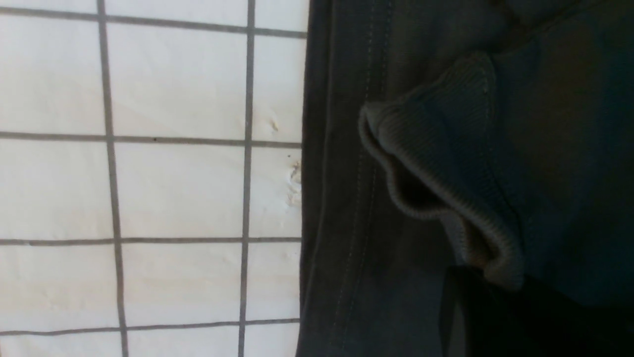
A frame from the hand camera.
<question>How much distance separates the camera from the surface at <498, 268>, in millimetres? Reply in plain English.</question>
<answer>Measured from the camera, the surface at <498, 268> is 109 millimeters away.</answer>
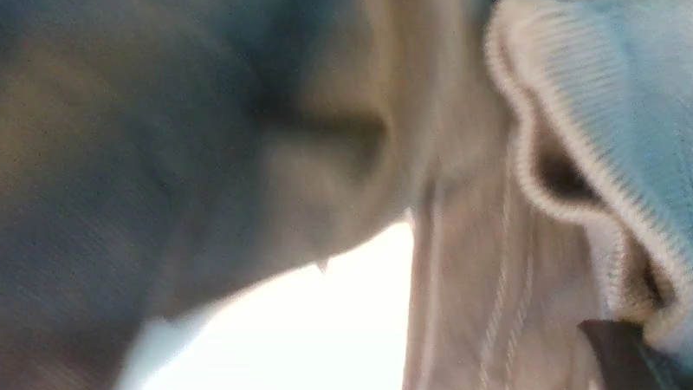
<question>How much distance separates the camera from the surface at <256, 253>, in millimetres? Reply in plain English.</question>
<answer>Measured from the camera, the surface at <256, 253> is 139 millimeters away.</answer>
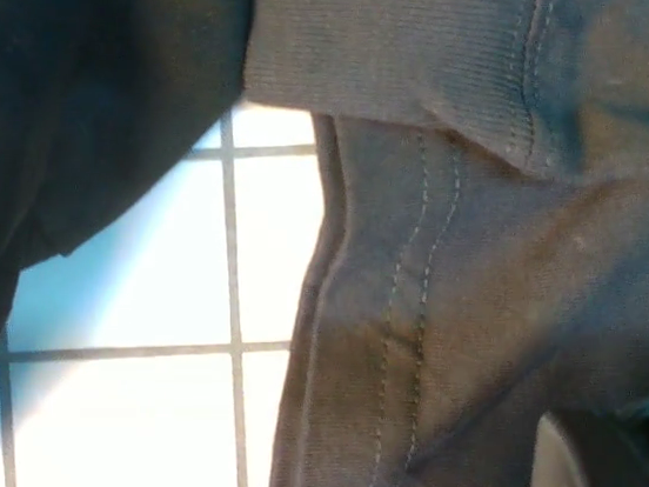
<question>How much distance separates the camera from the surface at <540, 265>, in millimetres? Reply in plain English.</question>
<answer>Measured from the camera, the surface at <540, 265> is 203 millimeters away.</answer>
